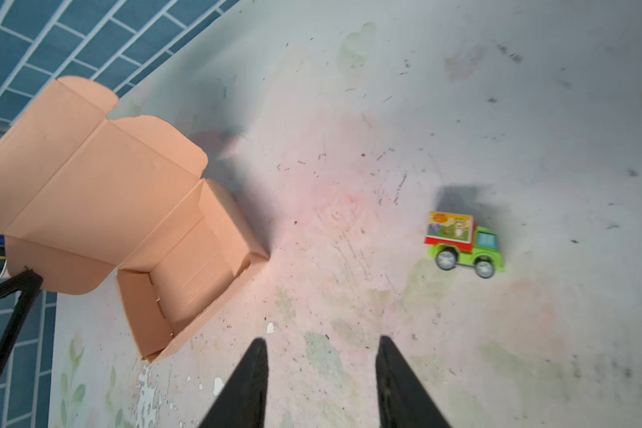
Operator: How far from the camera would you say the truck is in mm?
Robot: 187 mm
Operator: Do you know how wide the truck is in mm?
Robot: 31 mm
